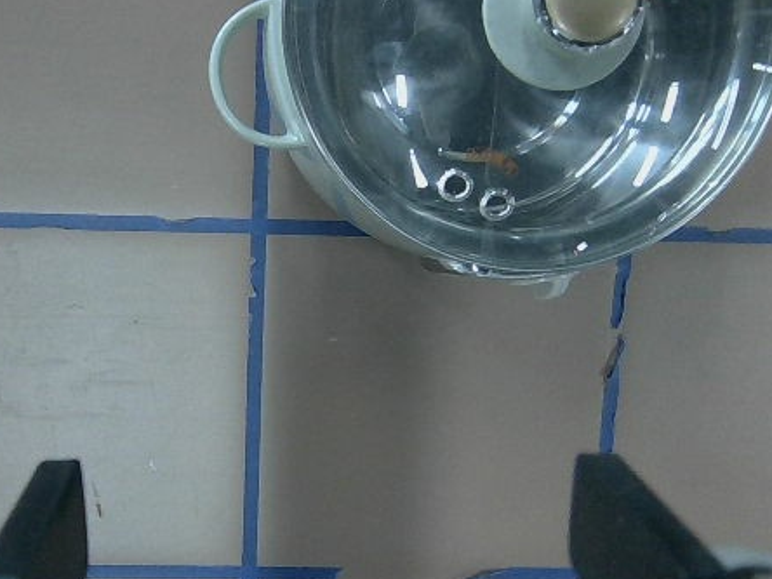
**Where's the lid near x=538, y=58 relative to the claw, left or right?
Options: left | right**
right

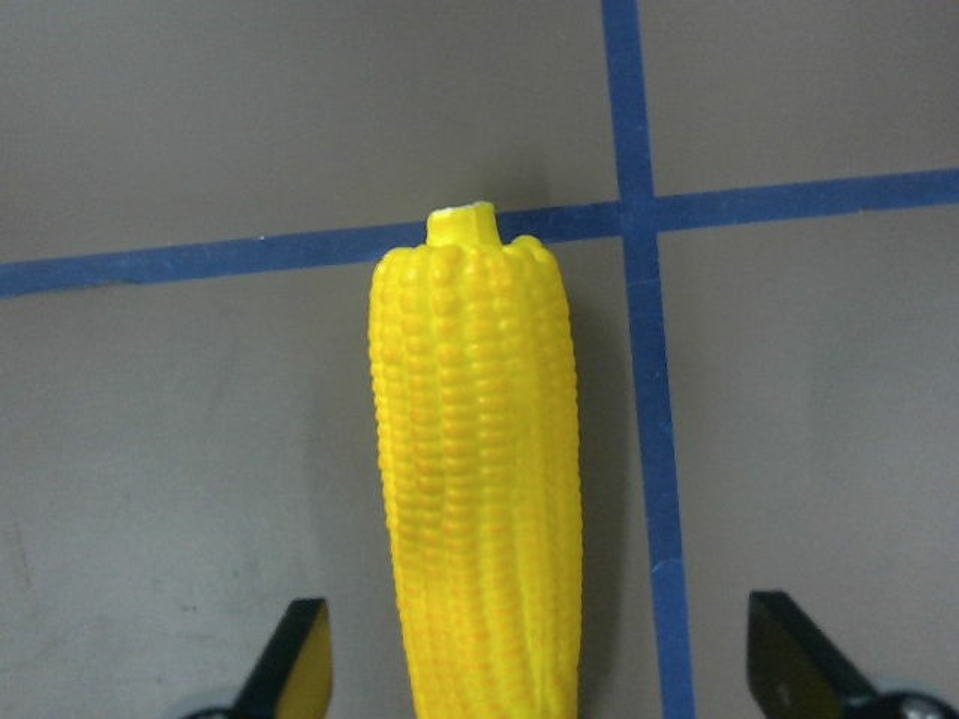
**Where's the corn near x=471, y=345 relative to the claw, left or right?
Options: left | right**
left

